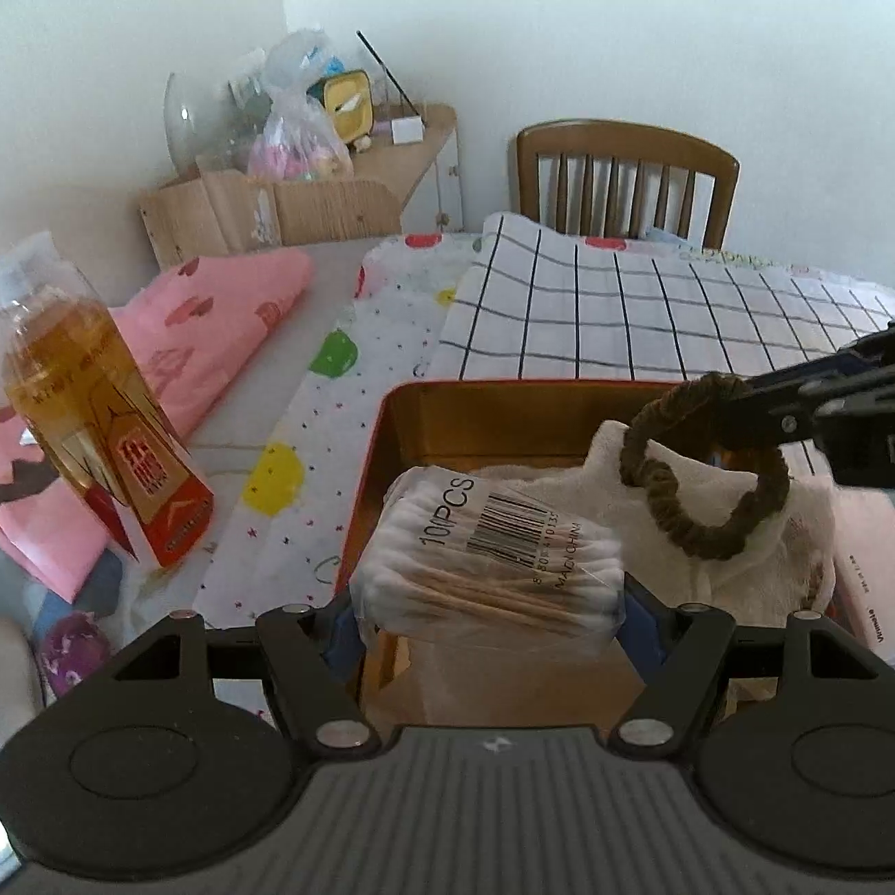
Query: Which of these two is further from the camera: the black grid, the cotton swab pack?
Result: The black grid
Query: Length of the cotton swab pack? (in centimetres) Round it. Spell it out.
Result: Seven centimetres
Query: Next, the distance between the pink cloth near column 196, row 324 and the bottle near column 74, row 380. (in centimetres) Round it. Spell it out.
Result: Twenty-five centimetres
